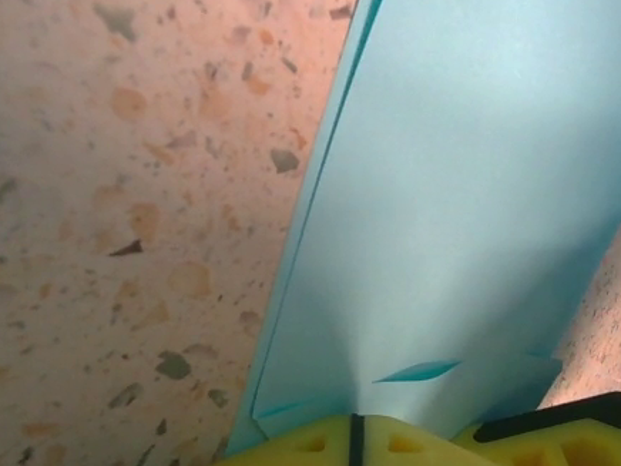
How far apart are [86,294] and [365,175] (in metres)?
0.037

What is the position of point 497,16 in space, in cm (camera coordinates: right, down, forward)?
(2.7, -3.2, 8.0)

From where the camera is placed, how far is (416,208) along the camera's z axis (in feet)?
0.274

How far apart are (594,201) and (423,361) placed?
0.211 ft

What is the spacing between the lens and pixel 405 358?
97 millimetres

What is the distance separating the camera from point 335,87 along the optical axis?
0.066 meters

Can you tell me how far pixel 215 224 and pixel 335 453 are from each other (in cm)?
3.6

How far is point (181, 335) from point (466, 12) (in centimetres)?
5.6

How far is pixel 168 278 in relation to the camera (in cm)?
5.9

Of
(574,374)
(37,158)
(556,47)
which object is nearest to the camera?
(37,158)

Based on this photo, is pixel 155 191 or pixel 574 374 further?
pixel 574 374

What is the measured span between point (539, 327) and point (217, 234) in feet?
0.336

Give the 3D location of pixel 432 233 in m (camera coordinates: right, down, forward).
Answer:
(0.020, 0.000, 0.088)

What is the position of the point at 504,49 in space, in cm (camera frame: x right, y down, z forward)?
(3.0, -2.8, 8.3)

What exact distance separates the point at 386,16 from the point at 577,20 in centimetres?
4.7

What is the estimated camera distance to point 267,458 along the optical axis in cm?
7.4

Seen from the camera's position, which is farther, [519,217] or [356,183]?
[519,217]

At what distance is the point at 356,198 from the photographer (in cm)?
7.4

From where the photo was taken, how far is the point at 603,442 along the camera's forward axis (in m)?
0.110

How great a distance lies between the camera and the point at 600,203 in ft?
0.436

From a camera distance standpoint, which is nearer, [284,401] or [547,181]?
[284,401]

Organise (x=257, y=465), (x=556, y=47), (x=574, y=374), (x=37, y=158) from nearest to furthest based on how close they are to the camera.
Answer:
(x=37, y=158), (x=257, y=465), (x=556, y=47), (x=574, y=374)

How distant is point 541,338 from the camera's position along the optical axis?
0.459ft
